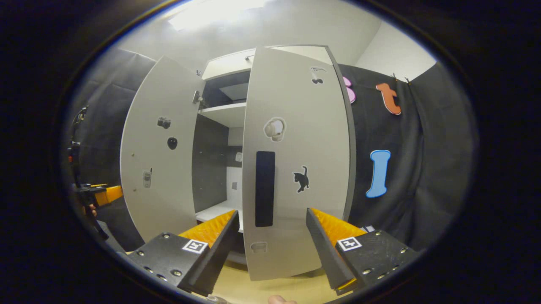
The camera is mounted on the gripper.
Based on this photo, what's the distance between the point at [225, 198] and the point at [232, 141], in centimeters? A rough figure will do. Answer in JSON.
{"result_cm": 33}
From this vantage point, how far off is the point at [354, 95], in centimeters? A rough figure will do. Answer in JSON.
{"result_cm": 64}
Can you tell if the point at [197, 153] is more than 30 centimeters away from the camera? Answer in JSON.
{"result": true}
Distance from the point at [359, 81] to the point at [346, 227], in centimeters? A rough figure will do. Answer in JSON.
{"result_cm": 98}
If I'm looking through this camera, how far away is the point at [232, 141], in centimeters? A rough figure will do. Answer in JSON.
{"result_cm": 62}
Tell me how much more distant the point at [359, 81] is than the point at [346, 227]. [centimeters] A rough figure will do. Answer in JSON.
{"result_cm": 54}
